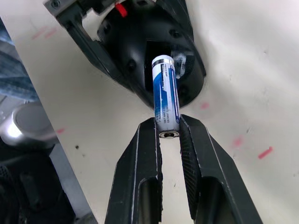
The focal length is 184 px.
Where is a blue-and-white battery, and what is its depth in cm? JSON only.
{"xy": [165, 100], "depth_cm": 9.7}
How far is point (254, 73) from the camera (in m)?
0.146
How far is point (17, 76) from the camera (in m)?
0.730
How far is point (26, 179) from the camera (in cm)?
26.5
